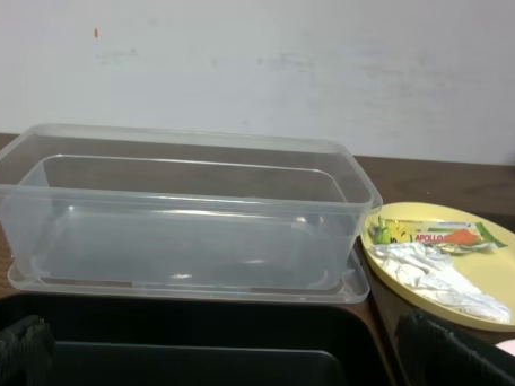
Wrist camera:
Question: Which one's closer to my fingers, the black tray seen at x=153, y=351 or the yellow plate seen at x=514, y=272?
Answer: The black tray.

